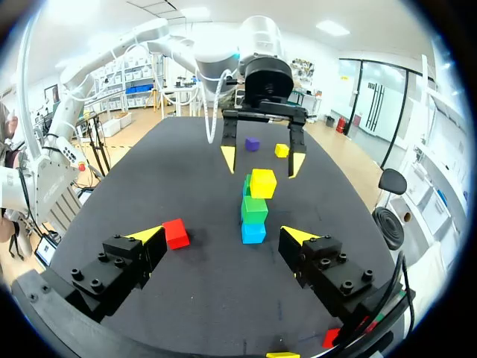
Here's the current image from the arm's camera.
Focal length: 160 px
Question: Rebuilding this photo as paper cutout layers, should the red cube at (x=176, y=235) be placed in front of the purple cube at (x=252, y=143)?
Answer: yes

Question: Starting at the camera, which would the arm touch after the longer straight move, the red cube at (x=176, y=235) or the purple cube at (x=252, y=143)?
Answer: the purple cube

Question: If a scanner swept across the photo starting from its left edge, which would it reach first, the red cube at (x=176, y=235) or the yellow cube at (x=264, y=180)?
Answer: the red cube

